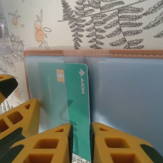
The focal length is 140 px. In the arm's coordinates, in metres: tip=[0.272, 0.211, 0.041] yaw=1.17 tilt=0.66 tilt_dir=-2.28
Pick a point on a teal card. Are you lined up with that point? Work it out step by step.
Teal card: pixel (73, 90)
Spot straight below the gripper: (94, 118)
Error right in the picture ≈ -0.017 m
Error up in the picture ≈ 0.022 m
Picture right, in the arm's axes = (cos(yaw), sin(yaw)) = (cos(1.17), sin(1.17)) = (0.390, 0.921)
Picture up, in the arm's axes = (-sin(yaw), cos(yaw)) = (-0.921, 0.390)
Move = error right × picture right + error up × picture up = -0.017 × (0.390, 0.921) + 0.022 × (-0.921, 0.390) = (-0.027, -0.007) m
Target = tip + move = (0.272, 0.211) + (-0.027, -0.007) = (0.245, 0.204) m
Length of the move = √((-0.027)² + (-0.007)²) = 0.028 m
Lined up (within 0.02 m)? 0.028 ≥ 0.02, so no
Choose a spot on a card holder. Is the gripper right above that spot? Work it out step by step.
Card holder: pixel (142, 101)
Spot straight below the gripper: (94, 118)
Error right in the picture ≈ 0.033 m
Error up in the picture ≈ 0.023 m
Picture right, in the arm's axes = (cos(yaw), sin(yaw)) = (cos(1.17), sin(1.17)) = (0.390, 0.921)
Picture up, in the arm's axes = (-sin(yaw), cos(yaw)) = (-0.921, 0.390)
Move = error right × picture right + error up × picture up = 0.033 × (0.390, 0.921) + 0.023 × (-0.921, 0.390) = (-0.008, 0.039) m
Target = tip + move = (0.272, 0.211) + (-0.008, 0.039) = (0.264, 0.250) m
Length of the move = √((-0.008)² + 0.039²) = 0.040 m
Lined up (within 0.02 m)? 0.040 ≥ 0.02, so no
